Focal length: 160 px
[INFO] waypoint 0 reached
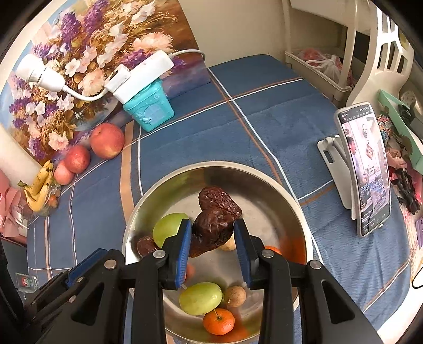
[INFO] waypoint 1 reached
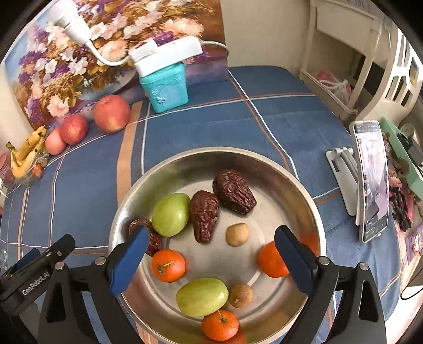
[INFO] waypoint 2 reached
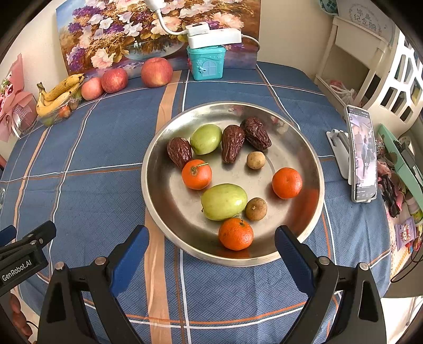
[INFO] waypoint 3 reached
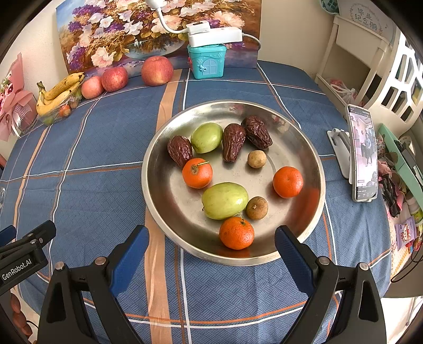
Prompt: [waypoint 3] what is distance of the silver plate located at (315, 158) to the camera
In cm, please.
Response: 18.6 centimeters

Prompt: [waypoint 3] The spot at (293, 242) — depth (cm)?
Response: 8.1 centimeters

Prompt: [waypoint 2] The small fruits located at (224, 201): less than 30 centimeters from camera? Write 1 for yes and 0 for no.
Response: 1

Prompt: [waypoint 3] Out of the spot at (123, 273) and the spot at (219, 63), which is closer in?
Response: The spot at (123, 273)

